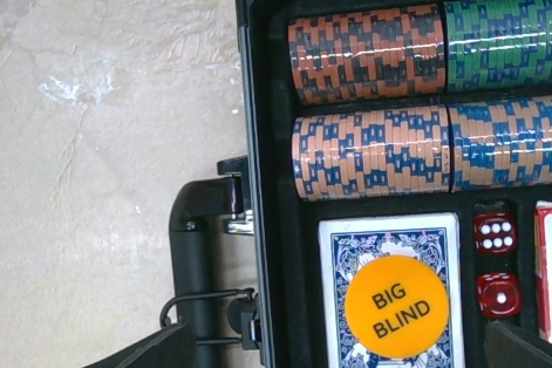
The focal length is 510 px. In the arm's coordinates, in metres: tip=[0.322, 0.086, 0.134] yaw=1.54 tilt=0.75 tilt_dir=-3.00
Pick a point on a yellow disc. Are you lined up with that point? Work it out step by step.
Yellow disc: pixel (395, 298)
Going straight down, the gripper lands at: (371, 280)
Error right in the image ≈ 0.011 m
Error up in the image ≈ -0.009 m
Image right, in the arm's axes = (cos(yaw), sin(yaw)) = (cos(1.54), sin(1.54)) = (0.031, 1.000)
Image up, in the arm's axes = (-sin(yaw), cos(yaw)) = (-1.000, 0.031)
Move = error right × image right + error up × image up = 0.011 × (0.031, 1.000) + (-0.009) × (-1.000, 0.031) = (0.009, 0.011) m
Target = tip + move = (0.322, 0.086) + (0.009, 0.011) = (0.331, 0.097) m
Distance to move = √(0.009² + 0.011²) = 0.014 m
Lined up (within 0.02 m)? 0.014 < 0.02, so yes
